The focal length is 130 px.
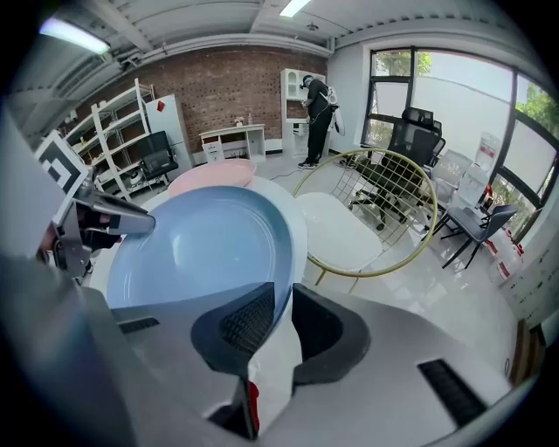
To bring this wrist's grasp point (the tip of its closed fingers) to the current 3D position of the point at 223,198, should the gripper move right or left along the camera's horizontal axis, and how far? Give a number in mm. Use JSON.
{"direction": "left", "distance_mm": 74}

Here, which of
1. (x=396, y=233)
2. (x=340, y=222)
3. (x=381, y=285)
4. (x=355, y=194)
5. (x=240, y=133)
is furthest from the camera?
(x=240, y=133)

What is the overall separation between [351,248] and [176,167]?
2.17 metres

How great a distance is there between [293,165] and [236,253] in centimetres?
241.6

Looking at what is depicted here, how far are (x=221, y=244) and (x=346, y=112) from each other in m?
3.51

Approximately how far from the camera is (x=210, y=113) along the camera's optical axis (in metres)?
2.01

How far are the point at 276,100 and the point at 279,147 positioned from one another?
105.3 centimetres

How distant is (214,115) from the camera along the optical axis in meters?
2.07

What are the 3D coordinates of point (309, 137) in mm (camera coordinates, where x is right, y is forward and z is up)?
(464, 1954, 1368)

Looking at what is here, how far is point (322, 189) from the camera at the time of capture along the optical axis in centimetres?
160.9

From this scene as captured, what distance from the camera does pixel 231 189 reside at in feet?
0.56

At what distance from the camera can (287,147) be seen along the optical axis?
2.67 meters

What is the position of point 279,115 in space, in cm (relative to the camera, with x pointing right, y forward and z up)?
(-5.4, 249.1, 232.4)

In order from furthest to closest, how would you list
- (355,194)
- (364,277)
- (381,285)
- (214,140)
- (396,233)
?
(214,140)
(355,194)
(396,233)
(381,285)
(364,277)

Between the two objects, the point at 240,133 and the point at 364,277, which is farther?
the point at 240,133

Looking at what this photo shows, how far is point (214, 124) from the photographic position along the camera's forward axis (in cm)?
217.0

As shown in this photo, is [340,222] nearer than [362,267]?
No

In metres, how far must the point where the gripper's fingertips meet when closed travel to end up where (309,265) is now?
0.90

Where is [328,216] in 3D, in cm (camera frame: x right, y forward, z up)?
(19.3, 52.2, 1.7)

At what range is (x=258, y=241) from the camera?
148mm

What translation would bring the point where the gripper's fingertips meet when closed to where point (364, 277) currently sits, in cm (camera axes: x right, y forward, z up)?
(22.6, 19.3, -9.7)

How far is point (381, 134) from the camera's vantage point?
200.4 cm

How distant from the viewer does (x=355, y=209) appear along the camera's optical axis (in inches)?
50.76

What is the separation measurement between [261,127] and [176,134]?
147.8 cm

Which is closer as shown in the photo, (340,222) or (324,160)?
(340,222)

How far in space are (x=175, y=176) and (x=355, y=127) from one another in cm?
372.8

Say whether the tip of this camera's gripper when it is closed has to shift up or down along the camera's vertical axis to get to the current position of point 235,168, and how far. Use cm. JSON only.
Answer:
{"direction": "up", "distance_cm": 21.4}
